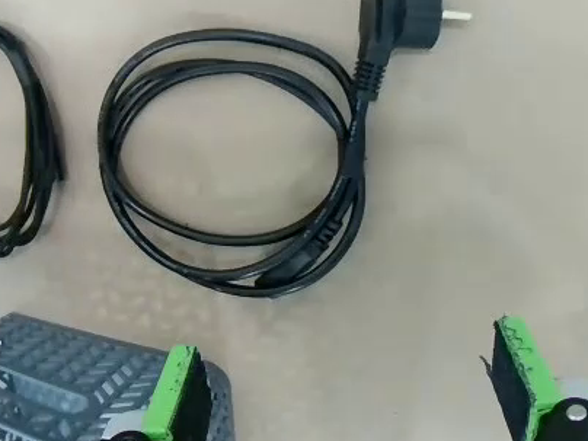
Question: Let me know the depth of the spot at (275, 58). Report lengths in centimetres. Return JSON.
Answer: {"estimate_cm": 28.2}

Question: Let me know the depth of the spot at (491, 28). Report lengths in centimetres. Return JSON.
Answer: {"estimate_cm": 25.3}

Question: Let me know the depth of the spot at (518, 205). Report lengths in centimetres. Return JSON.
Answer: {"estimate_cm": 27.5}

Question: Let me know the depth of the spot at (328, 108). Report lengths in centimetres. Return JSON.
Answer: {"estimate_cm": 27.2}

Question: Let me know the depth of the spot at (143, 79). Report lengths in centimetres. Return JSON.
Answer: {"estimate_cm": 29.7}

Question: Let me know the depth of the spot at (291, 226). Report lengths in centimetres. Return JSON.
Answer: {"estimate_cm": 29.6}

